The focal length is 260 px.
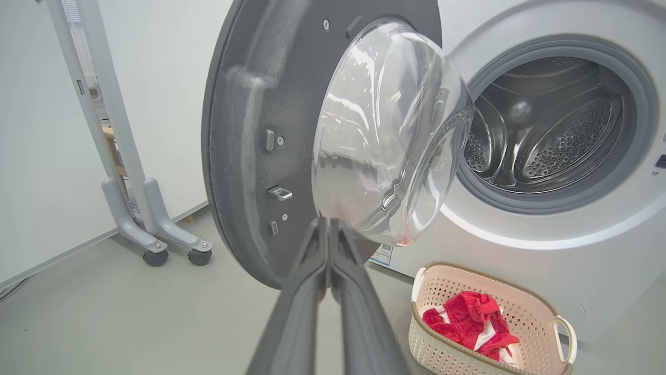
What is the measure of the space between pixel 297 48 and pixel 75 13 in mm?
751

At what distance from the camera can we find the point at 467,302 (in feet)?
1.627

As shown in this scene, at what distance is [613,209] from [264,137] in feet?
2.092

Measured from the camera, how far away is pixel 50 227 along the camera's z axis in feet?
2.096

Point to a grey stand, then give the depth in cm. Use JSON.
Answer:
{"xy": [150, 229], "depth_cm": 77.7}

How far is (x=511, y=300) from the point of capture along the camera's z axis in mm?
571

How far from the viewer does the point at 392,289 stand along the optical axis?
0.707 meters

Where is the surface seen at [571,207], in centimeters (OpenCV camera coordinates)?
(46.7, 1.3, 48.4)

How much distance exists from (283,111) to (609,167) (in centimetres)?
59.0

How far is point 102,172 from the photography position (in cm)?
70.4

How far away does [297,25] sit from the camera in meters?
0.182

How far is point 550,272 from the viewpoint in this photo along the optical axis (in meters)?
0.532

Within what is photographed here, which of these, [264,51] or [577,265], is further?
[577,265]

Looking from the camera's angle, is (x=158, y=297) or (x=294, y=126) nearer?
(x=294, y=126)

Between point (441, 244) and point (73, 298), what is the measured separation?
0.925m

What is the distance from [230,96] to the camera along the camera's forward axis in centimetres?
17.5

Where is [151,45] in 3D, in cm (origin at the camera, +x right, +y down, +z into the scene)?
(-47.8, -41.1, 64.8)

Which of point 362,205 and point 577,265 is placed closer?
point 362,205
